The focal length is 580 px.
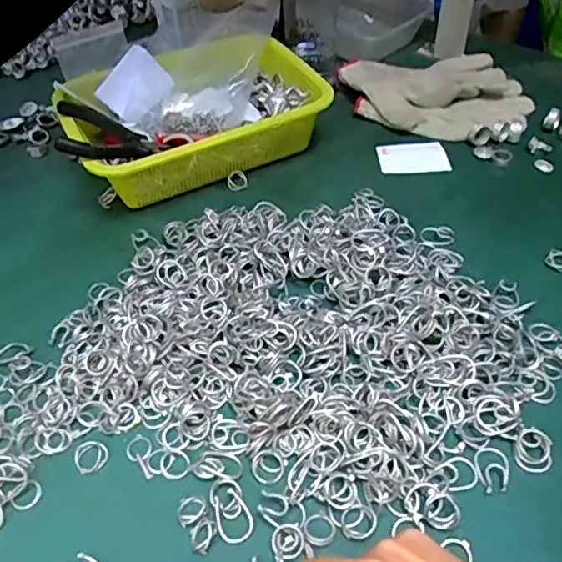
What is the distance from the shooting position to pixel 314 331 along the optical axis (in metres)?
0.470

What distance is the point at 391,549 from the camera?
11.82 inches

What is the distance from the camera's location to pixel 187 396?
0.442 meters

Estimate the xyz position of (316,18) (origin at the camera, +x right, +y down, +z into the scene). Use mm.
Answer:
(47, -344, 768)

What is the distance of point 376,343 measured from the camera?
467 millimetres

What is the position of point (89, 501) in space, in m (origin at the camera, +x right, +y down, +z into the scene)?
(-0.130, 0.150, 0.398)

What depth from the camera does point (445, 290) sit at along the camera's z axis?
1.624 ft

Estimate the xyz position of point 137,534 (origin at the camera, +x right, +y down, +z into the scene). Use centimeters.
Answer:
(-9.4, 16.5, 38.1)

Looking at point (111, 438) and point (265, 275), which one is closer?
point (111, 438)

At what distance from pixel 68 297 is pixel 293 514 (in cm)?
28.1

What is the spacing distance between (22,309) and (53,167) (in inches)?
8.63

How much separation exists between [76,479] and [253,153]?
37.8 centimetres

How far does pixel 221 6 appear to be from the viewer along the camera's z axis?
32.47 inches

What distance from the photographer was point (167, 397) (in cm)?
44.3

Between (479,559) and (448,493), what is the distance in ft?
0.135

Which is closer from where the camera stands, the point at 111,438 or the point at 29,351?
the point at 111,438

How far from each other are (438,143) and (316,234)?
22.7 cm

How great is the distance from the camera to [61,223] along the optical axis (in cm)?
60.5

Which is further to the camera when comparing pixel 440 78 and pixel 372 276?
pixel 440 78

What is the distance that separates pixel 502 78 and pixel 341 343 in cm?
46.6

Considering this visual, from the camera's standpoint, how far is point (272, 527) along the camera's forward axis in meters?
0.375

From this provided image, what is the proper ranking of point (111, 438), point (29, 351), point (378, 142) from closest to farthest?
point (111, 438)
point (29, 351)
point (378, 142)

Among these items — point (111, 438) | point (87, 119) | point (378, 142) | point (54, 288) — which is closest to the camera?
point (111, 438)
